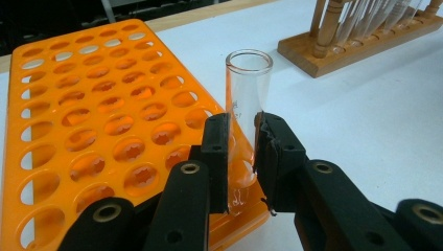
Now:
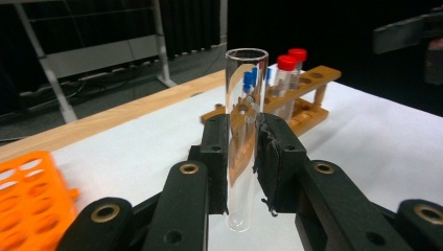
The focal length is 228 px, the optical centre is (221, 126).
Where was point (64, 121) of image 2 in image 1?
hidden
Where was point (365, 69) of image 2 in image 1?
out of view
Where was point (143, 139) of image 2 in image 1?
[224, 34]
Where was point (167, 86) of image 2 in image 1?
hidden
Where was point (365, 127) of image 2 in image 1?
out of view
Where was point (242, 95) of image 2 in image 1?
moved
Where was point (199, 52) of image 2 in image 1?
out of view
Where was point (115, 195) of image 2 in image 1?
[204, 74]
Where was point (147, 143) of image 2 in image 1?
[229, 37]
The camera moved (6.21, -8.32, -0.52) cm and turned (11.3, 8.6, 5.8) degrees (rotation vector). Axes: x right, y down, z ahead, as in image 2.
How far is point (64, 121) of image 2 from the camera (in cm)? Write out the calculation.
Same point in image 1: hidden, so can't triangulate
Depth: about 147.9 cm
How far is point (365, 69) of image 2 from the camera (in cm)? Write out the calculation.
Same point in image 1: out of view, so can't triangulate
Depth: about 90.0 cm
